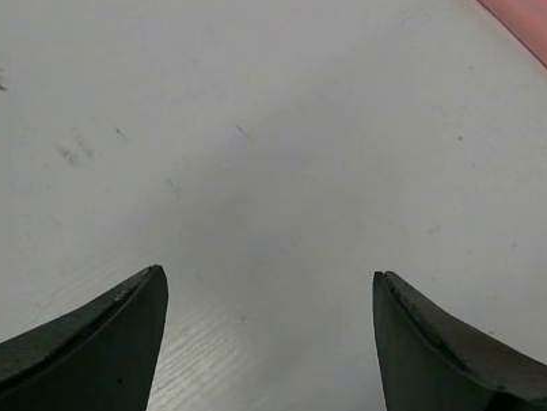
As seen in the photo, which lies farther from the camera: the surface at (125, 356) or the surface at (300, 4)? Answer: The surface at (300, 4).
What's the range from the camera to the surface at (262, 265), in millimetres? A rough figure will do. Answer: Around 354 millimeters.
Say the depth of the surface at (327, 236). (Unit: millimetres) A rough figure will do. Answer: Around 362 millimeters.
The surface at (238, 79) — depth, in millimetres? A rough figure will do. Answer: Around 404 millimeters.
Quick one: depth of the surface at (398, 80), in millimetres? A rough figure will do. Answer: Around 408 millimeters.
